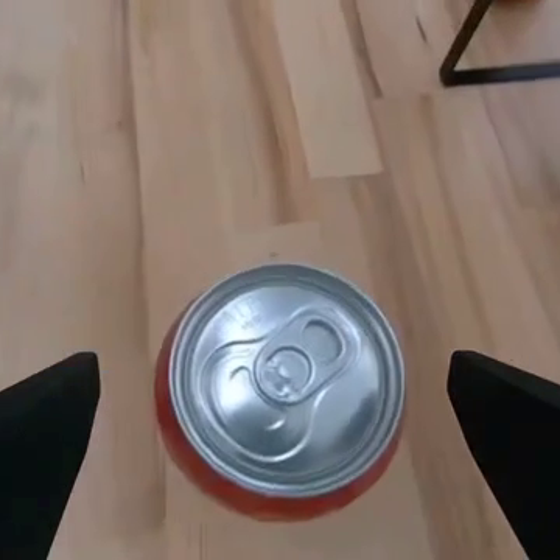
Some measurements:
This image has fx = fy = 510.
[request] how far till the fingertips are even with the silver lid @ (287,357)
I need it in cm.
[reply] 0.8
